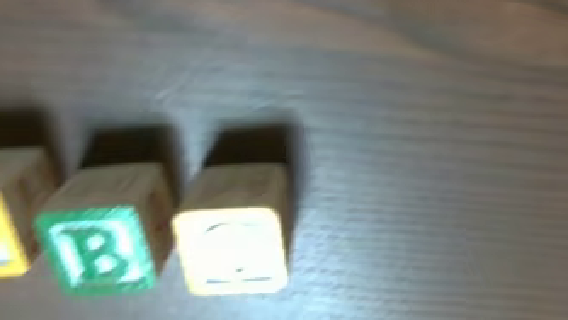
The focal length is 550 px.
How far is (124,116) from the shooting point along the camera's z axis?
0.185 meters

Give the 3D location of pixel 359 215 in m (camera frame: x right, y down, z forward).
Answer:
(0.027, 0.019, 0.191)

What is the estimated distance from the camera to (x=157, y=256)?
0.176m

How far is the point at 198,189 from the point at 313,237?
0.153ft

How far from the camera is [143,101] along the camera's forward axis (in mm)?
182

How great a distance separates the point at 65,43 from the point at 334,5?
0.082 metres

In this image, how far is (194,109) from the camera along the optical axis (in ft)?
0.595

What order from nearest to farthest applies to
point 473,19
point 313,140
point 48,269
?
point 473,19, point 313,140, point 48,269

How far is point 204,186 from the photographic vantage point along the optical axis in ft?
0.576

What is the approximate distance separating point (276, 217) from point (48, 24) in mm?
89

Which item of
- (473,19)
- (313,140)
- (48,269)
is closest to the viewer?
(473,19)

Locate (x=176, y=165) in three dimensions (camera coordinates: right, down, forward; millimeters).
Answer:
(-35, 2, 190)

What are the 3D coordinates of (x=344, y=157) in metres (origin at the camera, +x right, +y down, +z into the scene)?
(0.020, -0.001, 0.183)

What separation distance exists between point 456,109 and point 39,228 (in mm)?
131

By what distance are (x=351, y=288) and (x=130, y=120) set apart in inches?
3.85

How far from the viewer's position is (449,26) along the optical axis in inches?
6.37

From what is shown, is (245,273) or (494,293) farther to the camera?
(494,293)

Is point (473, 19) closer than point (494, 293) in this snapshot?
Yes

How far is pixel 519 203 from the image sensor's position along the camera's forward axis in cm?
18.3

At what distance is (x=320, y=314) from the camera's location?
211 millimetres

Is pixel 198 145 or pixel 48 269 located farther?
pixel 48 269

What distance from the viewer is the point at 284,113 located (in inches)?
7.04
